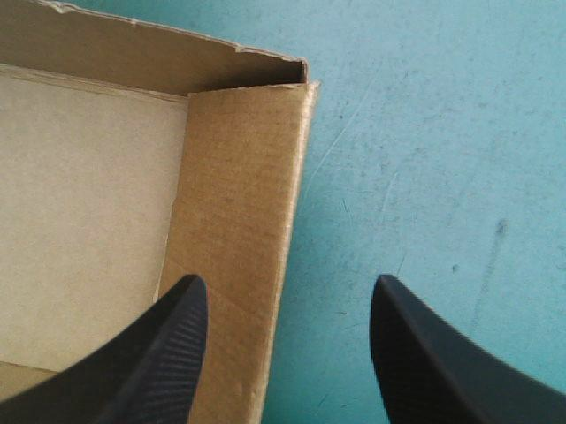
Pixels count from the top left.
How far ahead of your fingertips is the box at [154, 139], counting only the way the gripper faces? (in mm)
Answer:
Close to 146 mm.
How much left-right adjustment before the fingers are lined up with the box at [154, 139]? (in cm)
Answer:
For the box at [154, 139]: 7.6 cm left.
